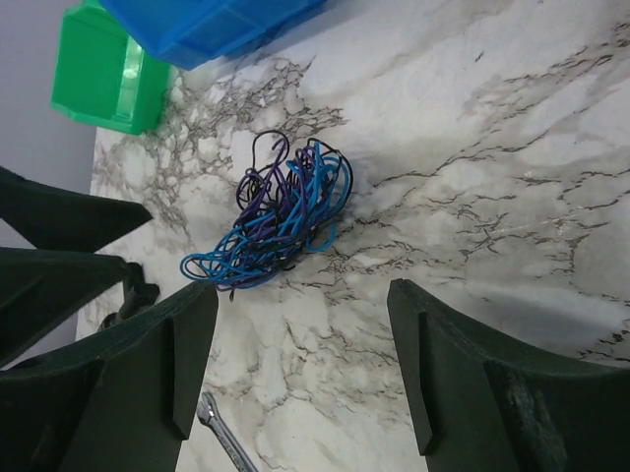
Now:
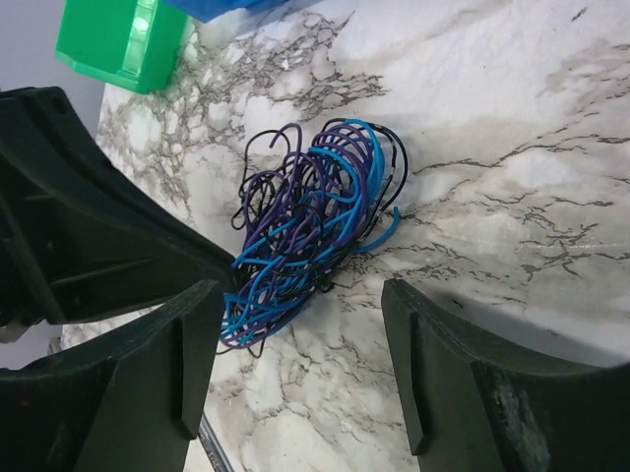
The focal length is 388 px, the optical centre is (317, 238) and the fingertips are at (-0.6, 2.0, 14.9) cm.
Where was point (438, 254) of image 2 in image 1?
[398, 249]
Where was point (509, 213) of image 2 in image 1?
[447, 211]
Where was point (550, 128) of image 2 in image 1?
[469, 143]
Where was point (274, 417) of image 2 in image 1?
[281, 406]
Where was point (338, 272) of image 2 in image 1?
[322, 273]
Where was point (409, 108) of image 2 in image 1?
[365, 134]
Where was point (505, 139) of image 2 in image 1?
[438, 153]
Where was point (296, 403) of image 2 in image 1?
[299, 390]
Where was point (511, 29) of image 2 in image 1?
[434, 68]
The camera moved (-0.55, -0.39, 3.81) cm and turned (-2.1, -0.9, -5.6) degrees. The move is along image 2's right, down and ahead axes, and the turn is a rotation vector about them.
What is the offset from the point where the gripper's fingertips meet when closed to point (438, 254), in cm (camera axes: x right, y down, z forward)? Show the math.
Same point in image 1: (398, 249)
Lens distortion: small
Corrected for the turn = (398, 249) rotated by (2.1, 0.9, 5.6) degrees = (404, 243)
Shift in x = 404 - 438 = -34 px
Pixels from centre = 404 - 317 = 87 px
Depth = (focal length * move right - pixels from centre * move ahead) / shift = (388 * (-0.55) - 87 * 3.81) / (-34) = (-213.4 - 331.47) / (-34) = -544.87 / (-34) = 16.0 cm
Right of the camera = (x - centre x) * depth / focal length = (438 - 317) * 16.0 / 388 = 5.0 cm
Down from the camera = (y - centre y) * depth / focal length = (254 - 238) * 16.0 / 388 = 0.7 cm
From the fingertips = (right, down, depth) - fingertips = (5.0, 0.7, 16.0) - (-0.6, 2.0, 14.9) = (5.6, -1.3, 1.1) cm
Between the fingers? no
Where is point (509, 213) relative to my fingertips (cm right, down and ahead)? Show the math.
Same point in image 1: (447, 211)
Lens distortion: small
Corrected for the turn = (447, 211) rotated by (2.1, 0.9, 5.6) degrees = (457, 210)
Shift in x = 457 - 509 = -52 px
Pixels from centre = 457 - 317 = 140 px
Depth = (focal length * move right - pixels from centre * move ahead) / shift = (388 * (-0.55) - 140 * 3.81) / (-52) = (-213.4 - 533.4) / (-52) = -746.8 / (-52) = 14.4 cm
Right of the camera = (x - centre x) * depth / focal length = (509 - 317) * 14.4 / 388 = 7.1 cm
Down from the camera = (y - centre y) * depth / focal length = (213 - 238) * 14.4 / 388 = -0.9 cm
From the fingertips = (right, down, depth) - fingertips = (7.1, -0.9, 14.4) - (-0.6, 2.0, 14.9) = (7.7, -2.9, -0.5) cm
Between the fingers? no
